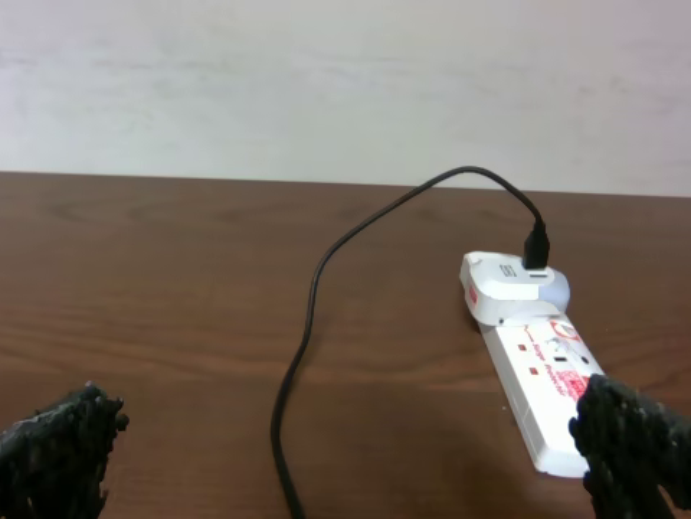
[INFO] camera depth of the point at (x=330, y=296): 0.403 m
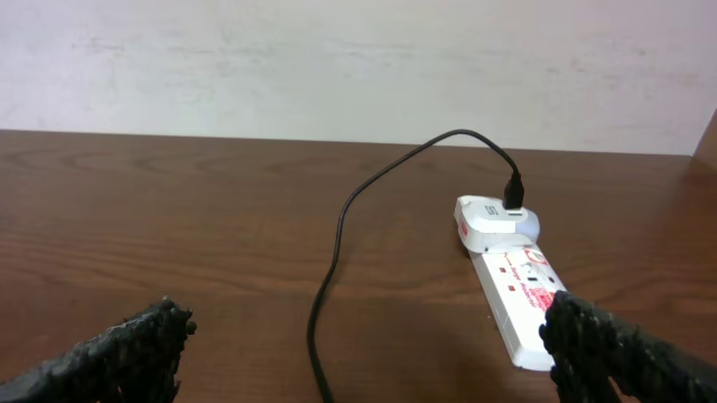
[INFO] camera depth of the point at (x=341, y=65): 0.556 m
